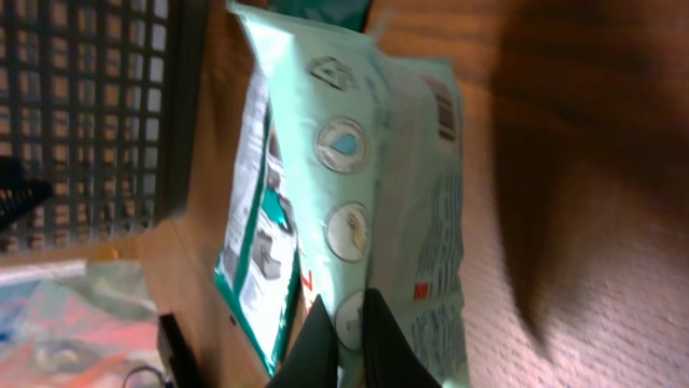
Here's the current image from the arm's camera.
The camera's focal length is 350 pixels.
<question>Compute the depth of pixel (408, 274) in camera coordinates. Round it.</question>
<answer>11 cm</answer>
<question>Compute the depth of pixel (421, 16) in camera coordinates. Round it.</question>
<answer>17 cm</answer>
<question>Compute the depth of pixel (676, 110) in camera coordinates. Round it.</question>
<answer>10 cm</answer>
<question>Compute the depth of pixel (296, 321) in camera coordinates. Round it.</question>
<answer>27 cm</answer>
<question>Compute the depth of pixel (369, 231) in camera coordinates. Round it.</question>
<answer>9 cm</answer>
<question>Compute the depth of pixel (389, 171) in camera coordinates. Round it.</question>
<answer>10 cm</answer>
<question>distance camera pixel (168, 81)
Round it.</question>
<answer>42 cm</answer>
